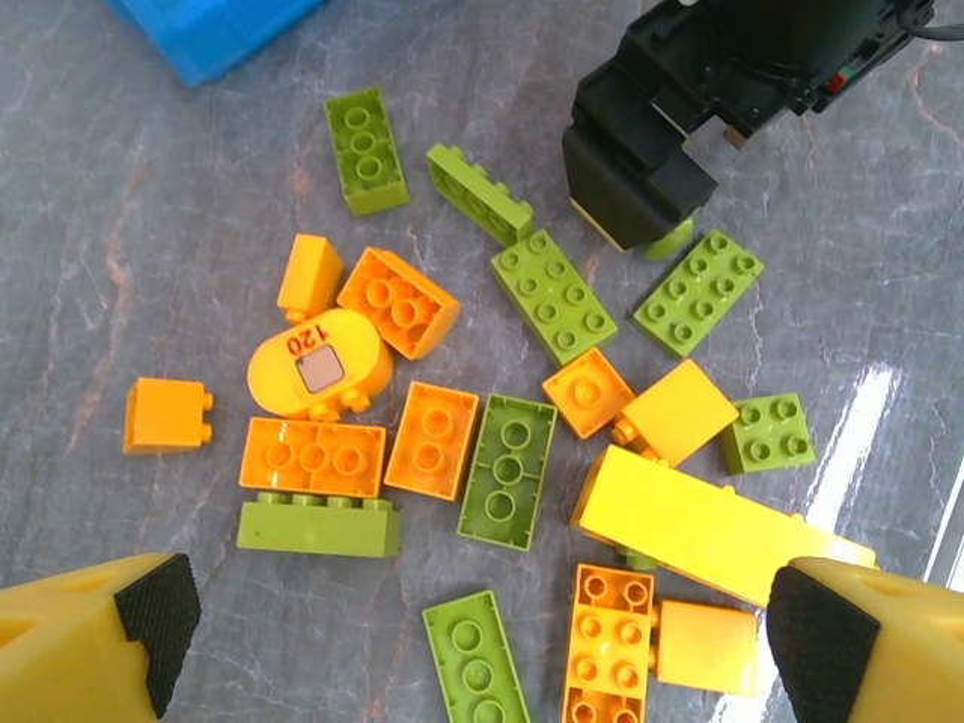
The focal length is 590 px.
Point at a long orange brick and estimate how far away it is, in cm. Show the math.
Location: (701, 529)
Endpoints: (705, 584), (741, 496)
Size in pixels = √((741 − 705)² + (584 − 496)²) = 95 px
True size ≈ 3.3 cm
Depth = focal length × true size / size in pixels = 590 × 3.3 / 95 = 20.5 cm
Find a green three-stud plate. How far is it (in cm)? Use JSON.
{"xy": [506, 470], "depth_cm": 26.6}
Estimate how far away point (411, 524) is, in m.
0.277
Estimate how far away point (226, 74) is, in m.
0.359
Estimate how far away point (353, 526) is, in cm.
24.8
